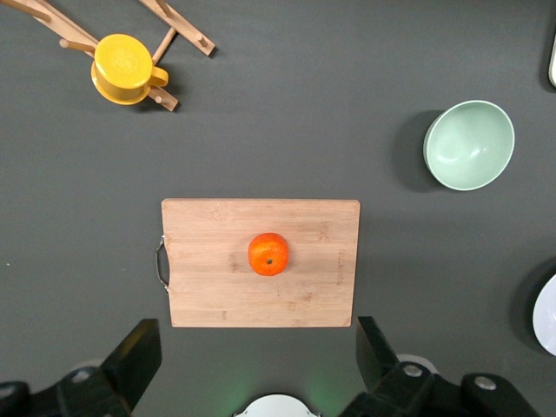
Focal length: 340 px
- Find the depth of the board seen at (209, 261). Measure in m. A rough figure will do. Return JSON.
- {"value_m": 0.59}
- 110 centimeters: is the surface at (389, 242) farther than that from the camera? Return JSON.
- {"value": false}
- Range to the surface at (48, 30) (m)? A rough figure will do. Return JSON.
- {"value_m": 0.50}
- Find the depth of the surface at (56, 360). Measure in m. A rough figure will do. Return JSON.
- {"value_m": 0.64}
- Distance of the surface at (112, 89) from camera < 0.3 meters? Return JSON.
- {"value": false}
